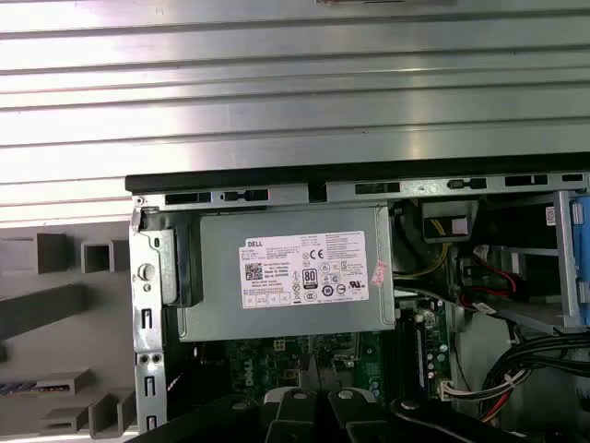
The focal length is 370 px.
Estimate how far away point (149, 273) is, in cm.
20.9
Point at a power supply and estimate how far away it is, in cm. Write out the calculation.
Location: (285, 276)
Endpoints: (203, 276), (390, 265)
Size in pixels = √((390 − 203)² + (276 − 265)²) = 187 px
True size ≈ 11.4 cm
Distance = focal length × true size / size in pixels = 370 × 11.4 / 187 = 22.6 cm
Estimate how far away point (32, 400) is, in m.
0.363
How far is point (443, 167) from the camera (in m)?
0.215
